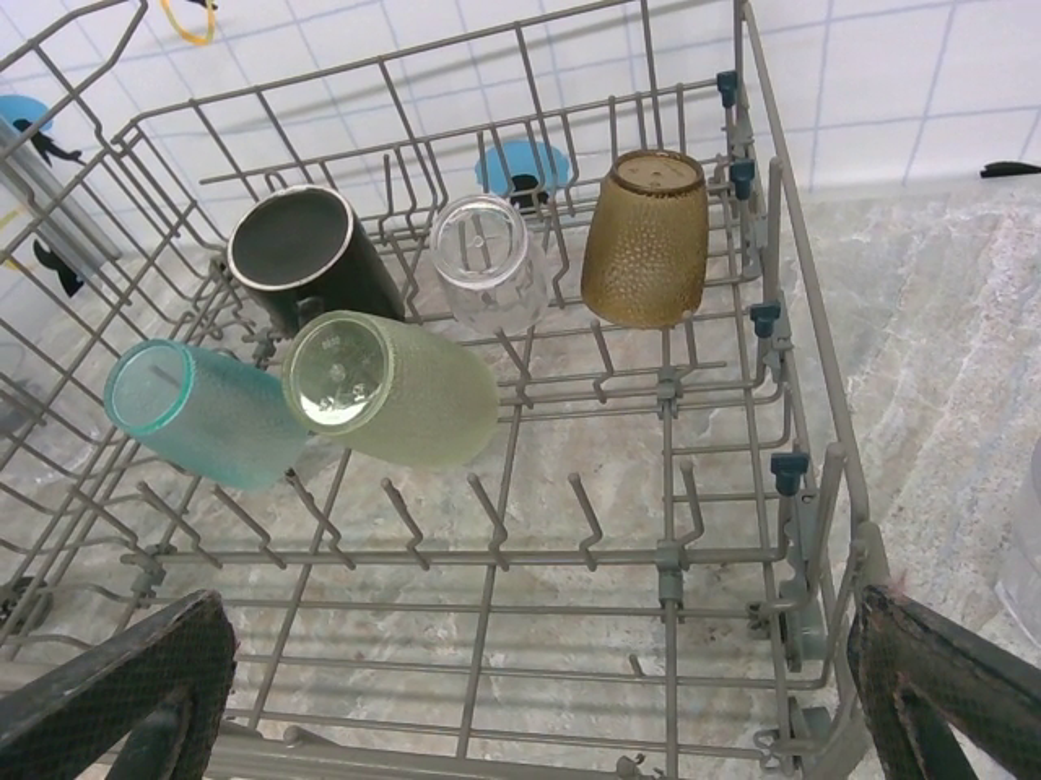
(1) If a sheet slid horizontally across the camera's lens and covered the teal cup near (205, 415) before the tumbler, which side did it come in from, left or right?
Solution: left
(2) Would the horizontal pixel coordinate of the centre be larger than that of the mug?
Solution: yes
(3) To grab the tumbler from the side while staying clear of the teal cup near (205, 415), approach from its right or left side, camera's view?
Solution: right
